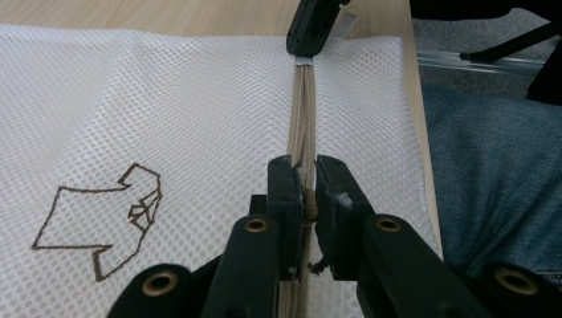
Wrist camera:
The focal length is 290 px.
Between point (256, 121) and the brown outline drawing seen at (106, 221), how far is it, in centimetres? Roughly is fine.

10

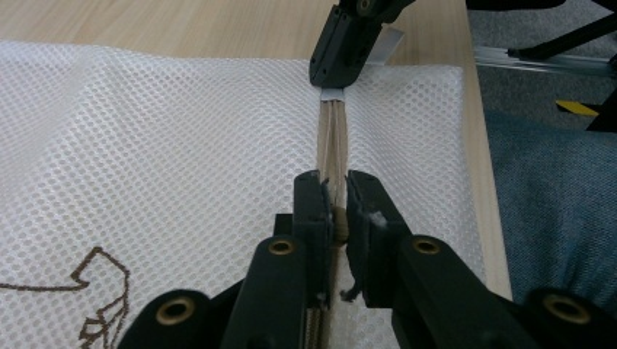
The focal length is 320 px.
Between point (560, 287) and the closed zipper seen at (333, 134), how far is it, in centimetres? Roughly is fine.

17

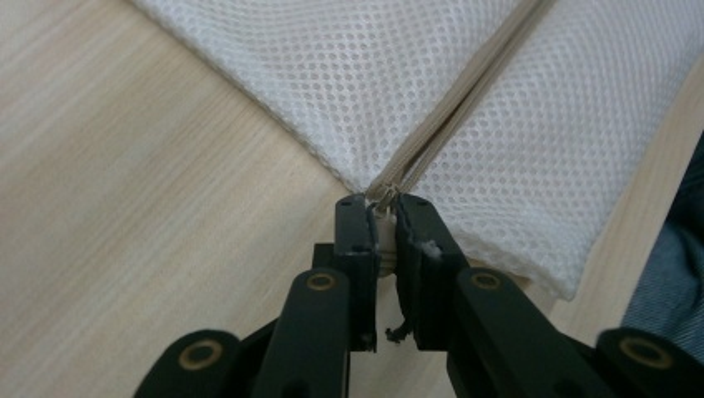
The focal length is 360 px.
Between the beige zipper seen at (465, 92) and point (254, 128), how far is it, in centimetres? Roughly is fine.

9

